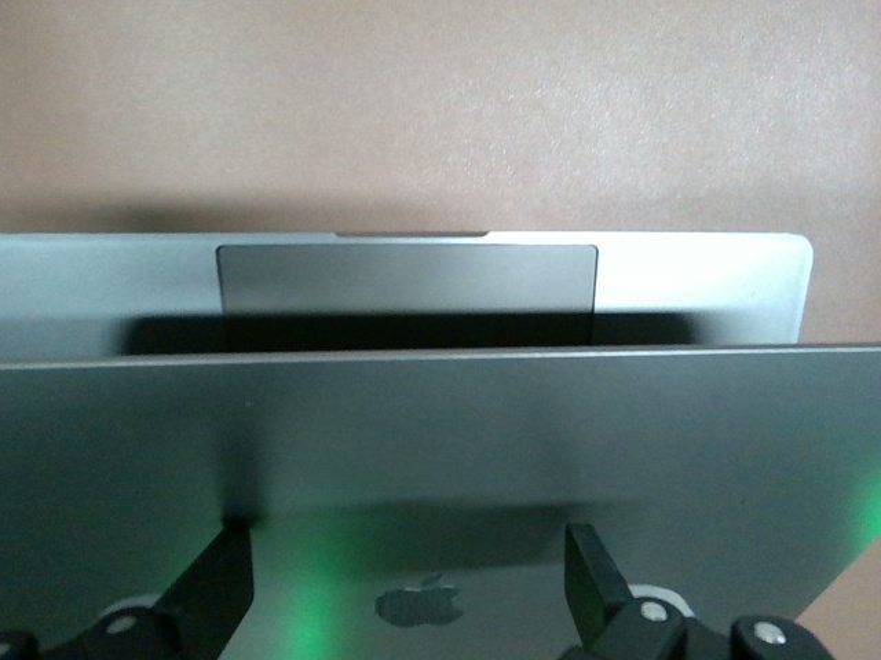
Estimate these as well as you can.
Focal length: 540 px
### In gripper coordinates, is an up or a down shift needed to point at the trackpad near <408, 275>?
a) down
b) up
b) up

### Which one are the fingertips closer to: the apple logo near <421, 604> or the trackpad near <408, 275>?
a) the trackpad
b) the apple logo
b) the apple logo

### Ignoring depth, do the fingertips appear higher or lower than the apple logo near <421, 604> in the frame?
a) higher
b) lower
a) higher

